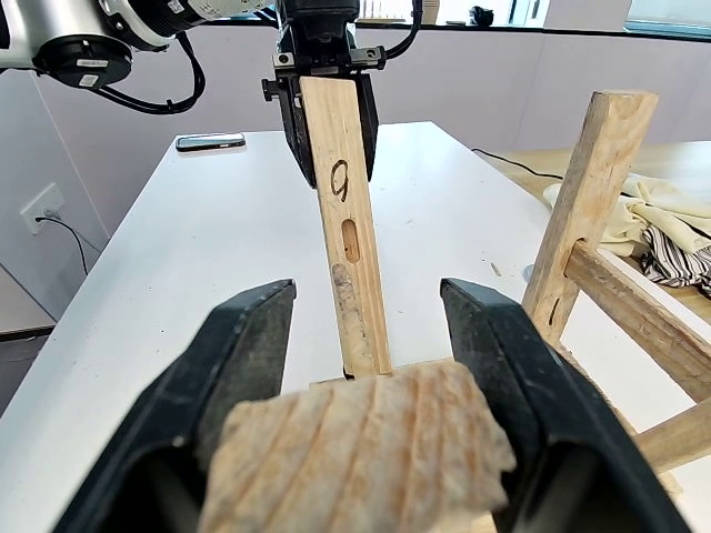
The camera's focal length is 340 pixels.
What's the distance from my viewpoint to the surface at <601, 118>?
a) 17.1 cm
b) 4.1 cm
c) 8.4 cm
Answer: a
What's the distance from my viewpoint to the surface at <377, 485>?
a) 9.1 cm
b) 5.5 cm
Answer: b
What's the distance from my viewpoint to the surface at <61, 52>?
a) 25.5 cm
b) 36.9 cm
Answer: a
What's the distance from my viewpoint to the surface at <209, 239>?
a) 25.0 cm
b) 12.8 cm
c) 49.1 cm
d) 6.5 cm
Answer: c
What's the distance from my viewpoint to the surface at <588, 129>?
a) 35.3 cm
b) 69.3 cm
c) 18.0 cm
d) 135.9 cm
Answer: c
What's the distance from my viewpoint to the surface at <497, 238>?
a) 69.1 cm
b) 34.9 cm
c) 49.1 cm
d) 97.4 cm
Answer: c
